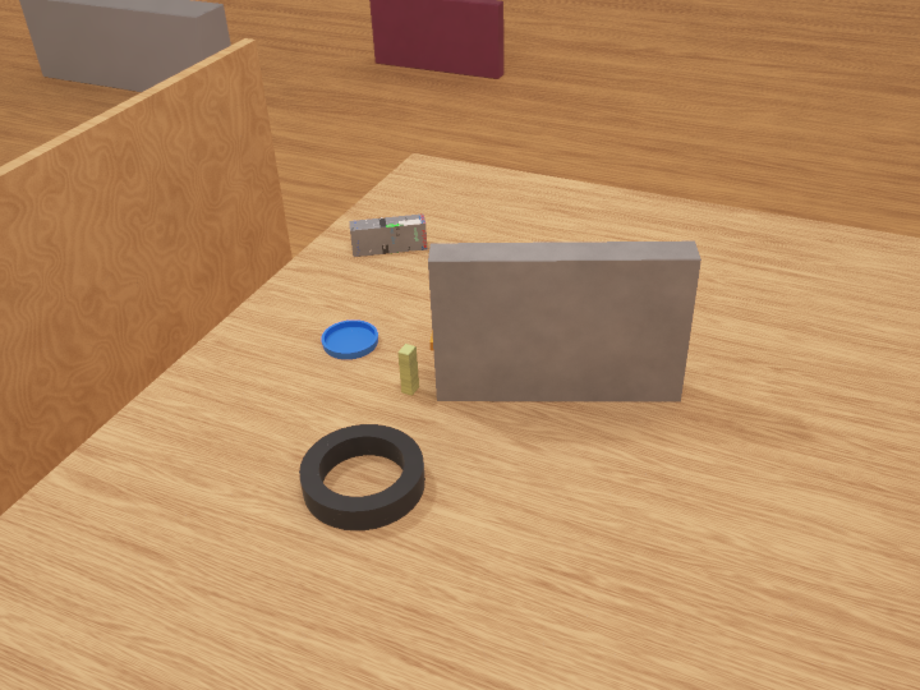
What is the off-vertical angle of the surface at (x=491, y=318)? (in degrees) about 0 deg
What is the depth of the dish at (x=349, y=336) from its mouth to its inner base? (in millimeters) about 7 mm
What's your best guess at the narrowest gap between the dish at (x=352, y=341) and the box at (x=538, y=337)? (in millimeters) about 91 mm
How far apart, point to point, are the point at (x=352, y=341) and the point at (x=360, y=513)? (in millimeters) about 274 mm
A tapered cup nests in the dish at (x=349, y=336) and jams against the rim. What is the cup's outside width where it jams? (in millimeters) about 56 mm
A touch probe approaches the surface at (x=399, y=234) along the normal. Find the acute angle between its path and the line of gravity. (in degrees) about 90 deg
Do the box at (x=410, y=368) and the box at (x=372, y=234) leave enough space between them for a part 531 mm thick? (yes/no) no
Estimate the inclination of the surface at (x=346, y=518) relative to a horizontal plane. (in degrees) about 89 deg
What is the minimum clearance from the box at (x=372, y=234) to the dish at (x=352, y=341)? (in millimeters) about 151 mm
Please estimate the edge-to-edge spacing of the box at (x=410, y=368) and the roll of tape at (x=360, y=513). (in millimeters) about 73 mm
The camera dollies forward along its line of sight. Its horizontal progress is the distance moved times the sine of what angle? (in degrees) about 53 deg
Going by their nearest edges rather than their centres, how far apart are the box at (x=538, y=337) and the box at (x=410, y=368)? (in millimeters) about 19 mm
